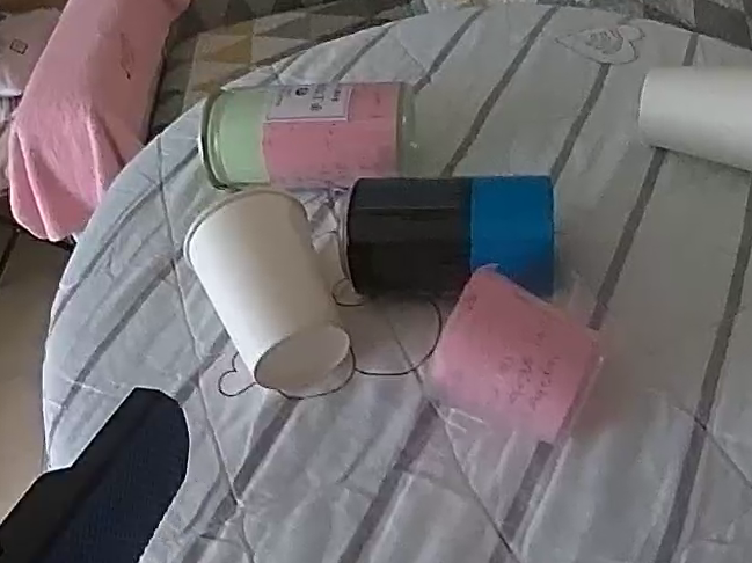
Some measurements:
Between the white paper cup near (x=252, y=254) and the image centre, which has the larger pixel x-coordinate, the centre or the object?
the centre
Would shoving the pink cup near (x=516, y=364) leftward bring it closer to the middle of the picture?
yes
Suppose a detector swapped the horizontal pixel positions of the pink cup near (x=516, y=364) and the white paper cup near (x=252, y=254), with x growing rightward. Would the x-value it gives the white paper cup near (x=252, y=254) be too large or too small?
too large
